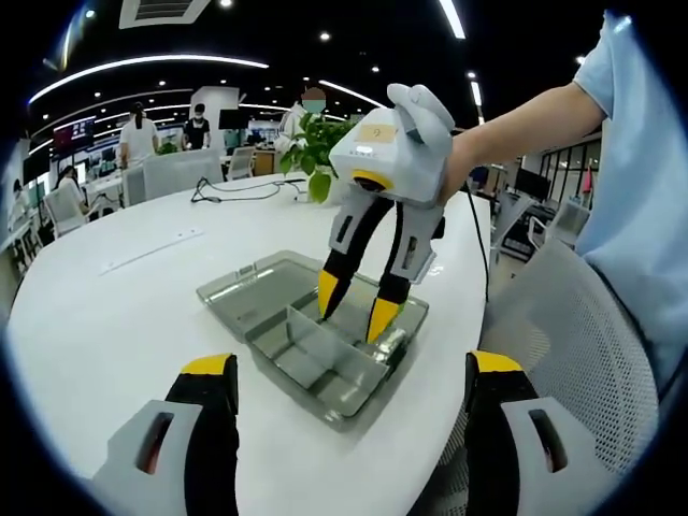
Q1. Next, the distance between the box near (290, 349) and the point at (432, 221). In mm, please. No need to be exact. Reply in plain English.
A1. Around 184 mm.

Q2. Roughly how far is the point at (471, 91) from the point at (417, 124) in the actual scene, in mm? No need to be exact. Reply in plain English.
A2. That's roughly 5449 mm.

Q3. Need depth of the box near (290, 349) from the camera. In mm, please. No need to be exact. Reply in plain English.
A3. The camera is 218 mm from the box near (290, 349).

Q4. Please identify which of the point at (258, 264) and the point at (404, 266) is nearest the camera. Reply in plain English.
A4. It looks like the point at (404, 266) is nearer.

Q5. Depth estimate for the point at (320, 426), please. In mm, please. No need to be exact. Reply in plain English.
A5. Depth: 148 mm.

